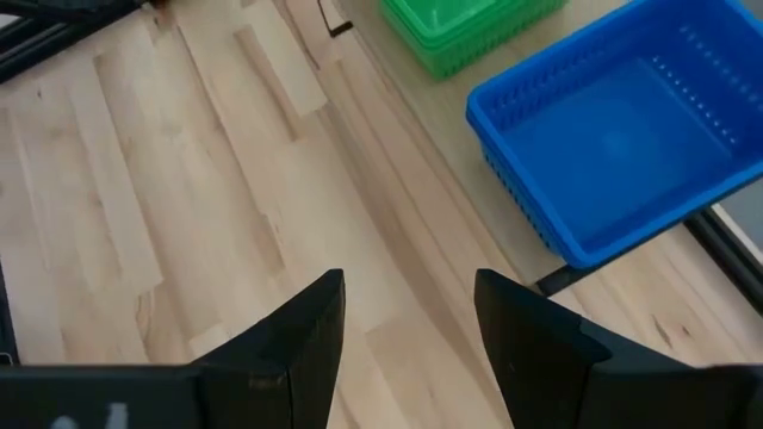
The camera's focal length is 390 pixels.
[request] Is the blue basket @ <618, 123> leftward or rightward of the gripper? Tell me briefly.
[reply] Pretty sure it's right.
[request] Need to know: does aligning with the green basket @ <448, 39> require a leftward move of the jaws?
[reply] No.
[request] My camera shows the green basket @ <448, 39>; should I move up or down in this frame to point straight at it? Tell me briefly.
[reply] Nudge it up.
[request] Homework: given the wrist camera view, must the robot's hand move up or down to point directly at the blue basket @ <618, 123>? Tell me briefly.
[reply] Go up.
[request] What is the remaining forward travel for the fingers to reach the blue basket @ <618, 123>? Round it. Tell me briefly.
[reply] Around 17 centimetres forward.
[request] How far into the scene is the green basket @ <448, 39>, counting from the camera? Round it. Tell me briefly.
[reply] That's 25 centimetres.
